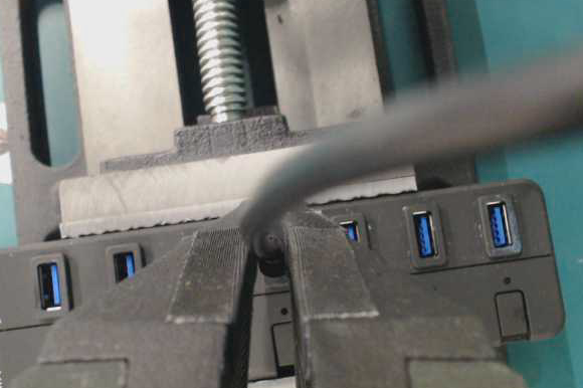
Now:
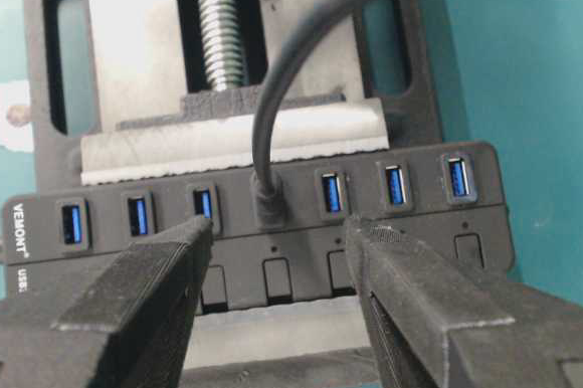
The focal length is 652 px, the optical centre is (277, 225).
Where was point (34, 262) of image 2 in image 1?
[7, 330]
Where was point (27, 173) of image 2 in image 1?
[7, 208]
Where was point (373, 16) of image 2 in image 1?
[393, 23]
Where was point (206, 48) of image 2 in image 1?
[204, 71]
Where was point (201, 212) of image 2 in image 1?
hidden
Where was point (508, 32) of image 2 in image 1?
[547, 40]
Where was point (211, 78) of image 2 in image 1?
[210, 107]
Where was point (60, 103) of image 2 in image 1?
[42, 128]
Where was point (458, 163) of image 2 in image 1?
[499, 207]
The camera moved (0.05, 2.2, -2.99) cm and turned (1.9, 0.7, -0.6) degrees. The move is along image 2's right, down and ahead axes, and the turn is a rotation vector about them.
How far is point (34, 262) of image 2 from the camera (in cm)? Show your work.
In image 1: (7, 330)
Lens distortion: small
With the camera's turn undone = (7, 330) rotated by (-1.9, -0.7, 0.6) degrees = (-5, 350)
Parallax in y = 350 - 262 = 88 px
Pixels from centre = 350 - 225 = 125 px
Depth = (focal length * move down - pixels from centre * move ahead) / parallax = (652 * 2.2 - 125 * (-2.99)) / 88 = (1434.4 - (-373.75)) / 88 = 1808.15 / 88 = 20.5 cm
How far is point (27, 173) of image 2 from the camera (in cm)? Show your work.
In image 1: (7, 208)
Lens distortion: small
With the camera's turn undone = (7, 208) rotated by (-1.9, -0.7, 0.6) degrees = (-2, 227)
Parallax in y = 227 - 173 = 54 px
Pixels from centre = 227 - 225 = 2 px
Depth = (focal length * move down - pixels from centre * move ahead) / parallax = (652 * 2.2 - 2 * (-2.99)) / 54 = (1434.4 - (-5.98)) / 54 = 1440.38 / 54 = 26.7 cm
